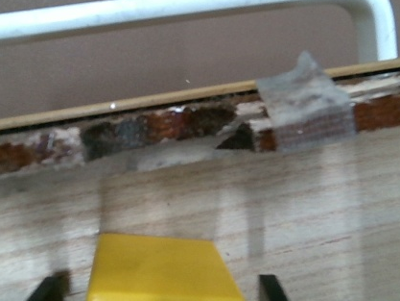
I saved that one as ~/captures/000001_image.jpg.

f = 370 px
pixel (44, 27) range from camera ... 0.107 m
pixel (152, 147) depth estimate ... 0.097 m
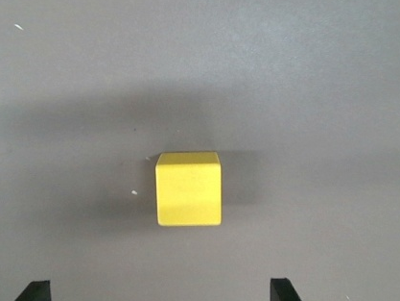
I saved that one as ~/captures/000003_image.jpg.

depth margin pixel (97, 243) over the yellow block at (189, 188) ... 0.057 m
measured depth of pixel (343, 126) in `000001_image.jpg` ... 0.090 m
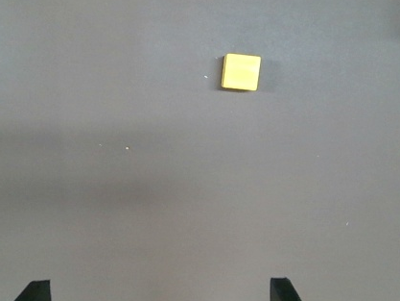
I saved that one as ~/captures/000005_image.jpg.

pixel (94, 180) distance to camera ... 0.619 m
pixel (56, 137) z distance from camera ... 0.605 m
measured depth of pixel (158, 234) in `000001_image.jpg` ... 0.158 m
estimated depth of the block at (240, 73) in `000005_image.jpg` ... 0.547 m
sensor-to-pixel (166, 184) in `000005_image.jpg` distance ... 0.623 m
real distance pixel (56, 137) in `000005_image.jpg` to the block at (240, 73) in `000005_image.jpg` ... 0.316 m
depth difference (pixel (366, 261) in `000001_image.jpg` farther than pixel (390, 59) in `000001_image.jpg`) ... 0.055 m
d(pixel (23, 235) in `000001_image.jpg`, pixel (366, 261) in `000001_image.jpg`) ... 0.157 m
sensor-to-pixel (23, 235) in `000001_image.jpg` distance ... 0.147 m
